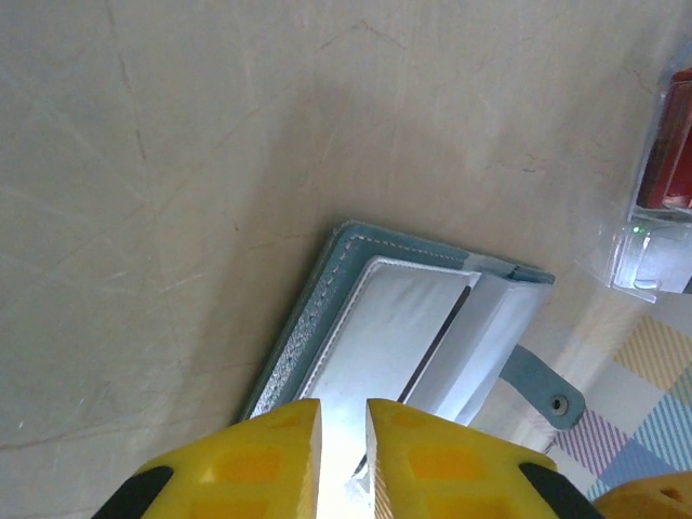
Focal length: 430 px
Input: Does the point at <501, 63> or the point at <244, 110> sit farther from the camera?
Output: The point at <501, 63>
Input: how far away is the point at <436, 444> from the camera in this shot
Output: 7.0 centimeters
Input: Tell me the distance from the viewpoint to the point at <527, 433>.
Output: 45.0 centimeters
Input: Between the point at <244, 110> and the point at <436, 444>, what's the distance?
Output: 6.3 centimeters
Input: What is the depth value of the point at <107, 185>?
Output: 6.1 centimeters
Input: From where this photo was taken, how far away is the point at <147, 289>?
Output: 7.4 centimeters
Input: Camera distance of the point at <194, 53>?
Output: 5.9 centimeters
